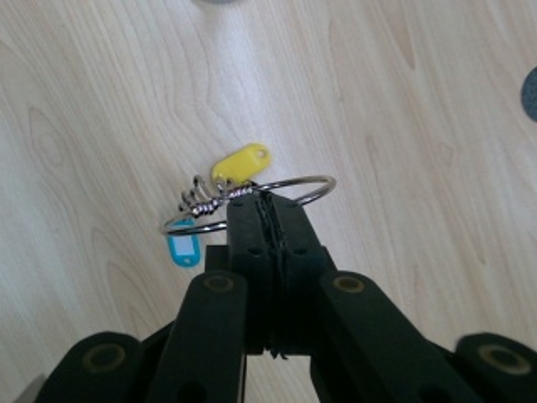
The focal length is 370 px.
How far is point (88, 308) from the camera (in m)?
0.277
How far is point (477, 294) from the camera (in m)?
0.314
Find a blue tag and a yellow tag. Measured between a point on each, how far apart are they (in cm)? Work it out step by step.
Blue tag: pixel (183, 245), depth ≈ 27.0 cm
Yellow tag: pixel (245, 163), depth ≈ 27.7 cm
Difference in the image plane ≈ 7.7 cm
Depth difference = 27.7 − 27.0 = 0.7 cm
Straight-line distance = √(difference in the image plane² + depth difference²) = √(7.7² + 0.7²) = 7.7 cm
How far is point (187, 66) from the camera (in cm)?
26.7
